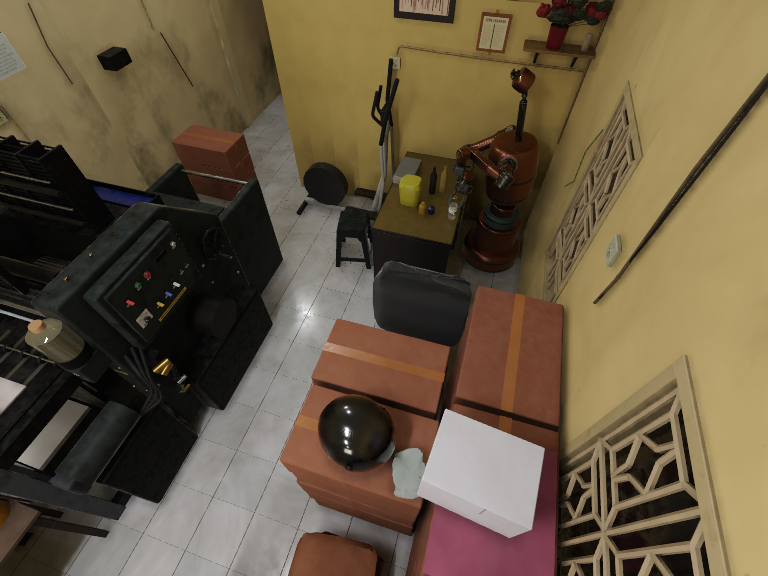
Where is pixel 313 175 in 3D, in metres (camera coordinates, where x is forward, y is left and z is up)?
(3.837, 0.708, 1.129)

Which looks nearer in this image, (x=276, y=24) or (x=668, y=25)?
(x=668, y=25)

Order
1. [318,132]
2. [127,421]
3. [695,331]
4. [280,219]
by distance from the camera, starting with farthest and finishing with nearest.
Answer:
1. [280,219]
2. [318,132]
3. [127,421]
4. [695,331]

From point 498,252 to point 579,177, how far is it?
1.304 m

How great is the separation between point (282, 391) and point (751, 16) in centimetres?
296.4

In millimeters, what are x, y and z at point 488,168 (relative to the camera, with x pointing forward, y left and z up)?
(2450, -670, 766)

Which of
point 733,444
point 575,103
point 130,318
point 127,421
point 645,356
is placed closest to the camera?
point 733,444

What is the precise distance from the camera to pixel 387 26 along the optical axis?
2.907 meters

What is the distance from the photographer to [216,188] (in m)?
4.177

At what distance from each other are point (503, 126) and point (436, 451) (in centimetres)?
288.4

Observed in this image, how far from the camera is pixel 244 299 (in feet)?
9.259

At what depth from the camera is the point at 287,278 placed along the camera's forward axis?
3590 millimetres

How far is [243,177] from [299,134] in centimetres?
78.2

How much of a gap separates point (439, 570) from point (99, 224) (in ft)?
6.936

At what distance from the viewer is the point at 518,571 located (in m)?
1.213

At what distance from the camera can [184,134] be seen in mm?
3931

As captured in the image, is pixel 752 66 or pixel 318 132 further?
pixel 318 132

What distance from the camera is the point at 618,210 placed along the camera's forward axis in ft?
4.886

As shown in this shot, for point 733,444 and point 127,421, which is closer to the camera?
point 733,444

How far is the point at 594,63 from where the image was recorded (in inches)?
100.11

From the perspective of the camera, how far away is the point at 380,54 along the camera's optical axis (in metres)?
3.076

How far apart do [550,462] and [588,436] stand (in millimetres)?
227

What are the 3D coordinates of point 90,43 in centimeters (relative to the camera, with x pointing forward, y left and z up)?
(305.5, 234.5, 195.4)
